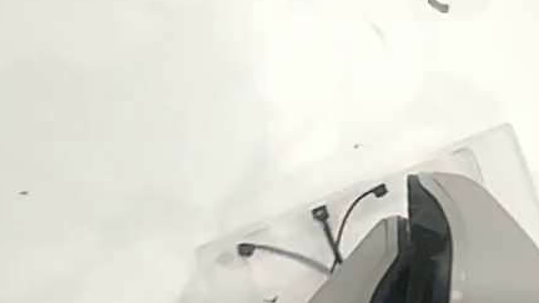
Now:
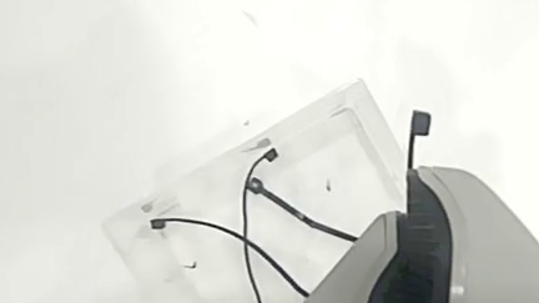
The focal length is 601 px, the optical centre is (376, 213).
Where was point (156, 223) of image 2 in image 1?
[242, 249]
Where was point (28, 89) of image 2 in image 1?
[123, 76]
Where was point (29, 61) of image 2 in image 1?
[129, 46]
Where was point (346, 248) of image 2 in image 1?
out of view
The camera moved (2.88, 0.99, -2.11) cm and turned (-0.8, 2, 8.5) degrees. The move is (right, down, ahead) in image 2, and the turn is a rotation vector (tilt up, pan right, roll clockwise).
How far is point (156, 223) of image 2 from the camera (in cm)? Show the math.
In image 1: (242, 249)
Lens distortion: small
Corrected for the turn = (242, 249) rotated by (0.8, -2, -8.5) degrees = (226, 262)
Disparity in x = 226 - 156 = 70 px
Pixels from centre = 226 - 376 = -150 px
Depth = (focal length × move right - pixels from centre × move ahead) / disparity = (601 × 2.88 - (-150) × (-2.11)) / 70 = (1730.88 - 316.5) / 70 = 1414.38 / 70 = 20.2 cm
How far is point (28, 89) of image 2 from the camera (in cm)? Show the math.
In image 1: (123, 76)
Lens distortion: too large to triangulate
Depth by eye ≈ 19.4 cm
